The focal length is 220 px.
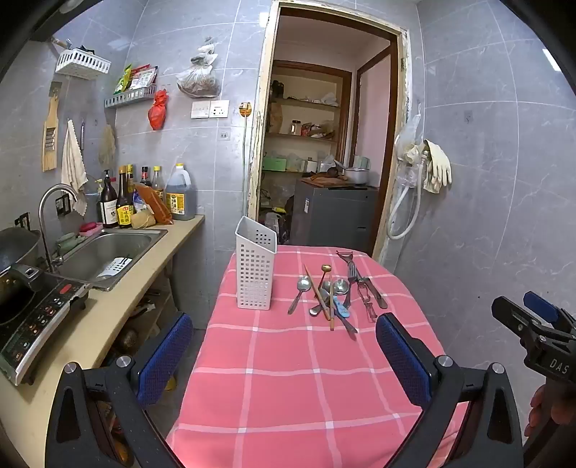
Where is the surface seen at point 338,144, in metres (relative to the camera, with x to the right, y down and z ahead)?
(0.548, -1.083, 2.019)

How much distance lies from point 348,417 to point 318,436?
5.3 centimetres

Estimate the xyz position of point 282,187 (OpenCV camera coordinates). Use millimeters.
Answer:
(-16, -641, 2186)

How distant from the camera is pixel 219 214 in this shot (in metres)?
1.008

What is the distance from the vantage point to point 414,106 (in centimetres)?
81.9

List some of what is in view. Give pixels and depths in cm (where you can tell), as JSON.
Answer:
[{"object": "open doorway", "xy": [324, 143], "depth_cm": 215.0}, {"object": "white perforated utensil holder", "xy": [255, 268], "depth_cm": 41.5}, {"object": "pink checked cloth", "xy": [288, 378], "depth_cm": 29.2}, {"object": "pot", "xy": [13, 287]}, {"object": "steel sink", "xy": [107, 252], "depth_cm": 71.5}, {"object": "hose", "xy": [418, 200], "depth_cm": 89.8}]

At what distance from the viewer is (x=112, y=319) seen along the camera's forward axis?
336 mm

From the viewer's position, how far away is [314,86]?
1.861 meters

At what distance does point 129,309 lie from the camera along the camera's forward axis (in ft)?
1.259

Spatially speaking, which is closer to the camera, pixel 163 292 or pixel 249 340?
pixel 249 340

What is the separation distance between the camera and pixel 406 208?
1.034 meters

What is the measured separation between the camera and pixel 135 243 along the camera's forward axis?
2.416ft

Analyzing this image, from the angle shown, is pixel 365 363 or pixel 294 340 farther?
pixel 294 340

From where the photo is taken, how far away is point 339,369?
31.4 cm

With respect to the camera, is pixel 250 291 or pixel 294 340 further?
pixel 250 291

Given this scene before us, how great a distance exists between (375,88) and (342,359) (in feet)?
6.324

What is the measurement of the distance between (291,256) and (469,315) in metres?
0.729

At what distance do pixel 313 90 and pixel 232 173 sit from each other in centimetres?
172.8
